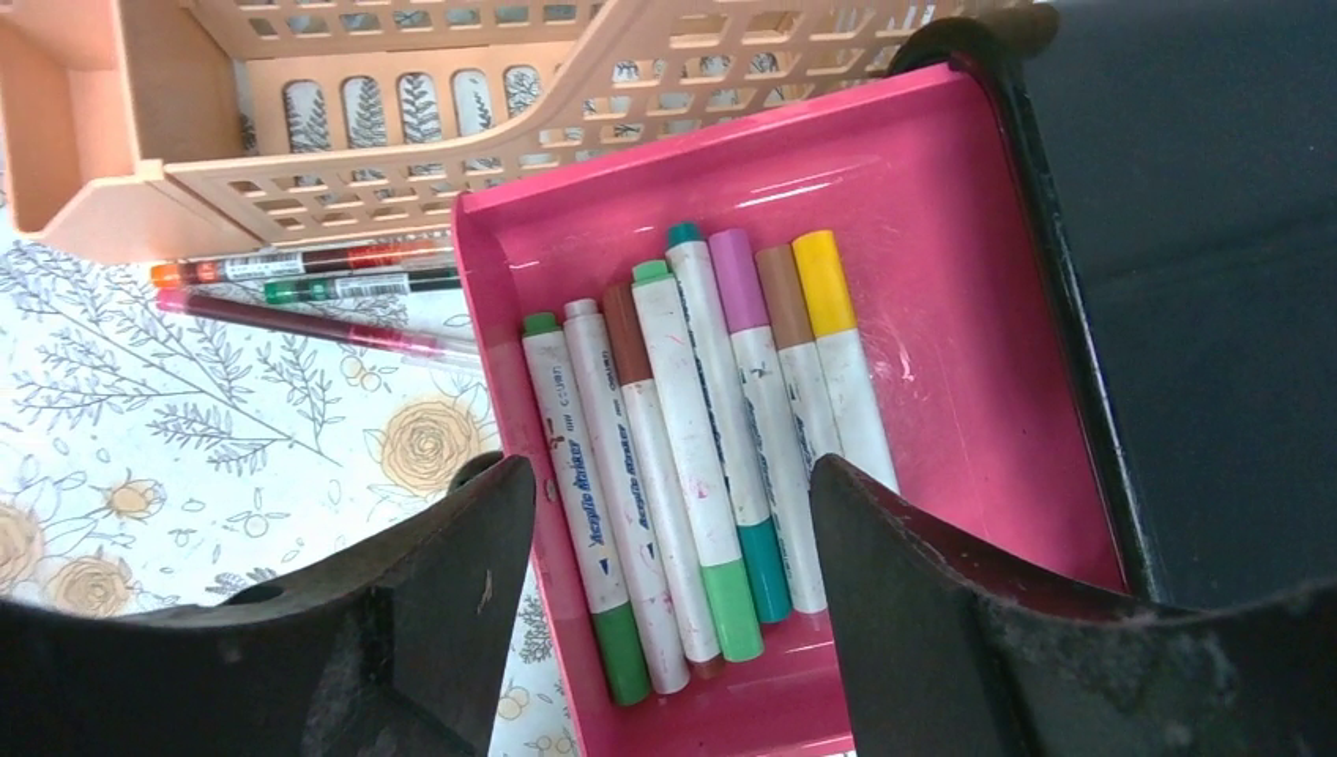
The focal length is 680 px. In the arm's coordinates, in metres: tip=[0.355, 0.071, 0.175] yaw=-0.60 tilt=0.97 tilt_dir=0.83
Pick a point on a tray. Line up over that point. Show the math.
Tray: at (964, 284)
Spot straight below the gripper: (638, 462)
Gap right in the image ≈ 0.095 m
Gap up in the image ≈ 0.052 m
Image right, in the arm's axes = (cos(yaw), sin(yaw)) = (cos(-0.60), sin(-0.60)) = (0.825, -0.565)
Image up, in the arm's axes = (-sin(yaw), cos(yaw)) = (0.565, 0.825)
Move = gap right * image right + gap up * image up = 0.095 * (0.825, -0.565) + 0.052 * (0.565, 0.825) = (0.108, -0.011) m
Goal = tip + move = (0.355, 0.071) + (0.108, -0.011) = (0.463, 0.060) m
Distance to move = sqrt(0.108^2 + (-0.011)^2) = 0.109 m
Lined up to begin with (within 0.02 m)? 0.109 >= 0.02, so no
